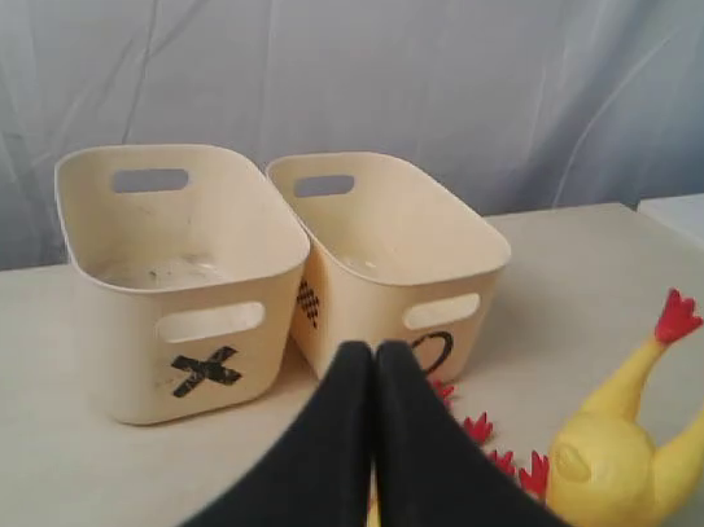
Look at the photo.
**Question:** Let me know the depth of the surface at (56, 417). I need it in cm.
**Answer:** 52.2 cm

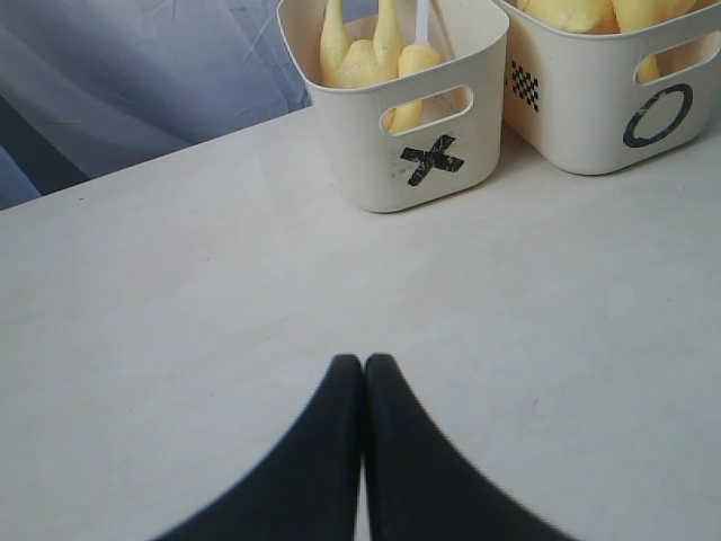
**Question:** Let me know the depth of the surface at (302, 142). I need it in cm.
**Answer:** 65.0 cm

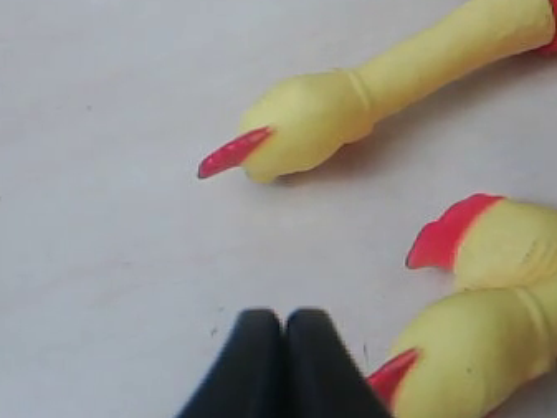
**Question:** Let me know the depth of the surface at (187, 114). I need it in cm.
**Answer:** 39.1 cm

